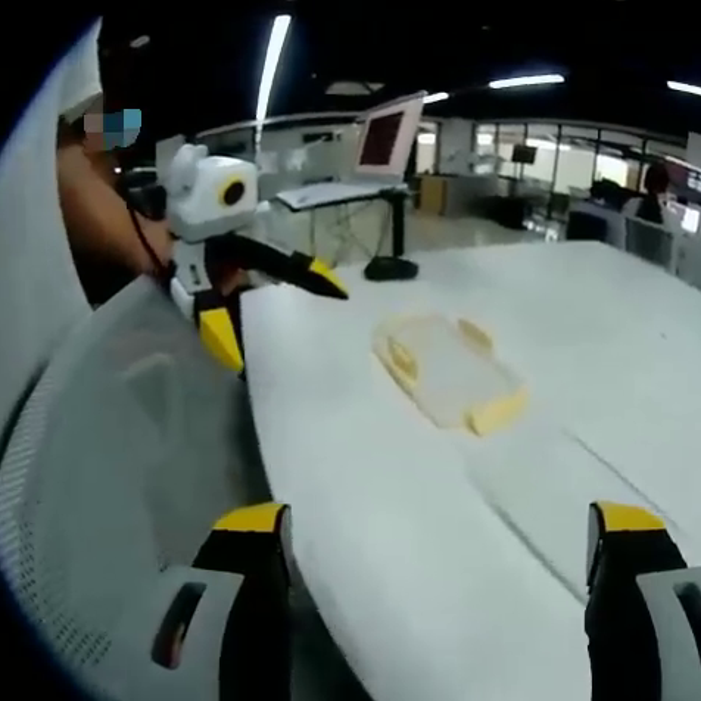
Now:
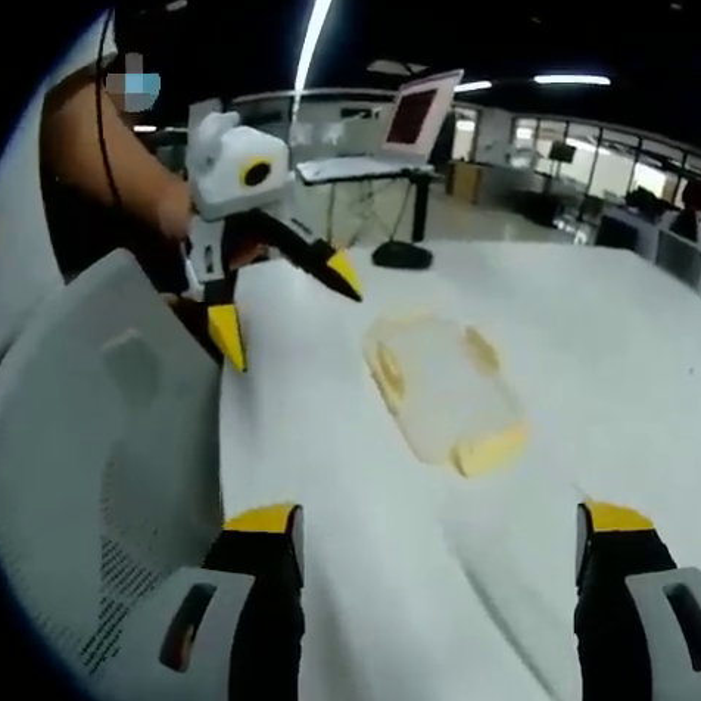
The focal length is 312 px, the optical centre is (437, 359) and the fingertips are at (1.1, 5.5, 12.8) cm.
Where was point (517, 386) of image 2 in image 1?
[512, 362]
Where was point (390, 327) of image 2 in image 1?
[394, 326]
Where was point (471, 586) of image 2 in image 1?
[502, 523]
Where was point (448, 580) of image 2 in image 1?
[477, 524]
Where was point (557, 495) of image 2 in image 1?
[561, 446]
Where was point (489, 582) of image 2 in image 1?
[516, 517]
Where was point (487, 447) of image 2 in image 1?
[494, 411]
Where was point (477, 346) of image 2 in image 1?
[471, 334]
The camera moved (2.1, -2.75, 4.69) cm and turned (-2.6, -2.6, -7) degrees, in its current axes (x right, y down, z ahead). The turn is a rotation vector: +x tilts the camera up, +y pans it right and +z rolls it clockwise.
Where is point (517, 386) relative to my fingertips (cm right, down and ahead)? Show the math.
In image 1: (512, 362)
Lens distortion: small
Corrected for the turn = (512, 362) rotated by (2.6, 2.6, 7) degrees = (527, 358)
Shift in y = 358 − 386 = -28 px
Pixels from centre = 358 − 359 = -1 px
Depth = (focal length × move down − pixels from centre × move ahead) / shift = (312 × (-2.75) − (-1) × 4.69) / (-28) = (-858 − (-4.69)) / (-28) = -853.31 / (-28) = 30.5 cm
Right of the camera ≈ 8.0 cm
Down from the camera ≈ 2.7 cm
From the fingertips = (right, down, depth) − fingertips = (8.0, 2.7, 30.5) − (1.1, 5.5, 12.8) = (6.9, -2.8, 17.7) cm
Would the fingertips close on that exact spot? no
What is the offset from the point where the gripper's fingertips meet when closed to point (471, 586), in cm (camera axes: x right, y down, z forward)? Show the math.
In image 1: (502, 523)
Lens distortion: too large to triangulate
Depth by eye ≈ 15.5 cm
Right of the camera ≈ 2.1 cm
Down from the camera ≈ 14.1 cm
From the fingertips = (right, down, depth) − fingertips = (2.1, 14.1, 15.5) − (1.1, 5.5, 12.8) = (1.0, 8.6, 2.7) cm
Would the fingertips close on that exact spot? no
